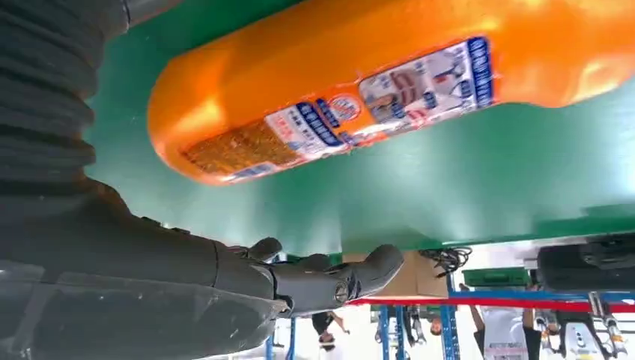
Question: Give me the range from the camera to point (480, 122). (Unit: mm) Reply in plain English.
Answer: From the lens, point (480, 122) is about 256 millimeters away.

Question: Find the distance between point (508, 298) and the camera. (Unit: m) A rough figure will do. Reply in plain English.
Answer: Point (508, 298) is at a depth of 1.77 meters.

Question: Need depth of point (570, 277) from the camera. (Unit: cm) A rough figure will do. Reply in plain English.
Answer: The depth of point (570, 277) is 72 centimeters.

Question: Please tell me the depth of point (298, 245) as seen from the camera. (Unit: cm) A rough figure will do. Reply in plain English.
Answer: In this image, the depth of point (298, 245) is roughly 74 centimeters.

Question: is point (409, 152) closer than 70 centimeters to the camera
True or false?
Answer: true

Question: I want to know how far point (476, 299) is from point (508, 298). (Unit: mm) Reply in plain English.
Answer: In the real scene, point (476, 299) and point (508, 298) are separated by 162 millimeters, point to point.

